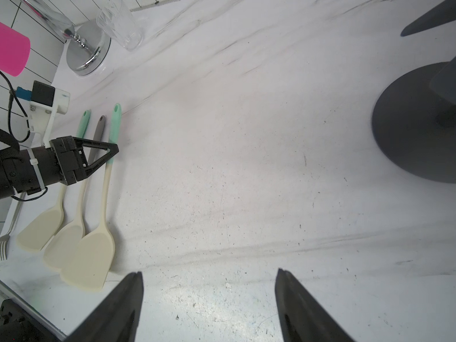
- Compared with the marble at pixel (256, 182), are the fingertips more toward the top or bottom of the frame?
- bottom
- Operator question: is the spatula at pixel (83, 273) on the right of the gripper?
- no
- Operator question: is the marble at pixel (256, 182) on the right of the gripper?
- yes
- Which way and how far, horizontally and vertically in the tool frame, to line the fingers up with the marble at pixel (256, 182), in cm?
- 7.2 cm right, then 5.7 cm down
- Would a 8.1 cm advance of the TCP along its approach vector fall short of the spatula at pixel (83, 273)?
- yes
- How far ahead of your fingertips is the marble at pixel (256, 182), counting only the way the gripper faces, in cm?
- 19.5 cm
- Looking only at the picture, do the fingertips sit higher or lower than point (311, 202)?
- lower
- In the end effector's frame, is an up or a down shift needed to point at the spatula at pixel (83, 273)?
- down
